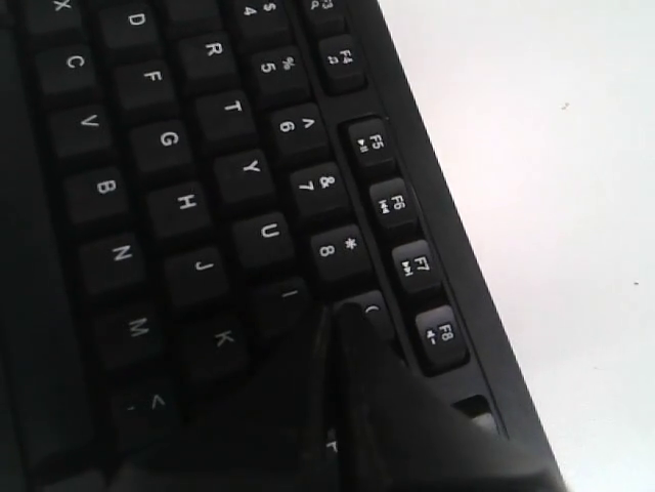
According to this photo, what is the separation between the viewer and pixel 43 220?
0.13 meters

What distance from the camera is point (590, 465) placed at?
0.16 meters

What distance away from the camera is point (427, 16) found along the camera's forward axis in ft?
0.63

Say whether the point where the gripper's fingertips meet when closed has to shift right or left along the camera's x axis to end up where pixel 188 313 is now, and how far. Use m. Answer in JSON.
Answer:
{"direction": "left", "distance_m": 0.036}

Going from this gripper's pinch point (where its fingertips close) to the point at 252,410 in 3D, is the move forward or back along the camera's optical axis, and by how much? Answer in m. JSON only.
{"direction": "back", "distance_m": 0.050}

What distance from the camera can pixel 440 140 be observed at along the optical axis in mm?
178

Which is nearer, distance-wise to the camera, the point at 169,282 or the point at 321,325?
the point at 321,325

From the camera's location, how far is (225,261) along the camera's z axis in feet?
0.43

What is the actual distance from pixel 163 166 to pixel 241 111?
0.03 metres

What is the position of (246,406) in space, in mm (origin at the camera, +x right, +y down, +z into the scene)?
(-11, 25, 71)

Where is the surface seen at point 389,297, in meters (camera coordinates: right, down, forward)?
(0.017, 0.019, 0.136)

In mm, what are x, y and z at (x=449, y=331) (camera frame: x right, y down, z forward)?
(32, 28, 134)

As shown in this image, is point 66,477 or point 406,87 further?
point 406,87

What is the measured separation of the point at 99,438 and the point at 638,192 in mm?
190

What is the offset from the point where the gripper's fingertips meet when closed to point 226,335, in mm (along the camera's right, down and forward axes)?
(-27, -6, 7)

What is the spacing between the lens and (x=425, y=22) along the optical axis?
190 mm

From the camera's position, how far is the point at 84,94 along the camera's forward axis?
0.456 feet

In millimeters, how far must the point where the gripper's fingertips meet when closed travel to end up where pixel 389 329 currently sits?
20

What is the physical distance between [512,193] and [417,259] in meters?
0.06

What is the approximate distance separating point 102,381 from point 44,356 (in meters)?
0.01

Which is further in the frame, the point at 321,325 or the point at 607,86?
the point at 607,86

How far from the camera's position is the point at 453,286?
0.459 ft

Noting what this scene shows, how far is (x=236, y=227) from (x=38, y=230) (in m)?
0.05

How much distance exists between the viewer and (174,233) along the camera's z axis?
0.13m

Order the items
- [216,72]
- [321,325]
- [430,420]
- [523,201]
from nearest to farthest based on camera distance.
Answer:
[430,420] → [321,325] → [216,72] → [523,201]

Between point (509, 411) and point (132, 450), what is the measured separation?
0.09 m

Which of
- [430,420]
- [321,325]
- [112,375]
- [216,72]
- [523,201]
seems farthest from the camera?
[523,201]
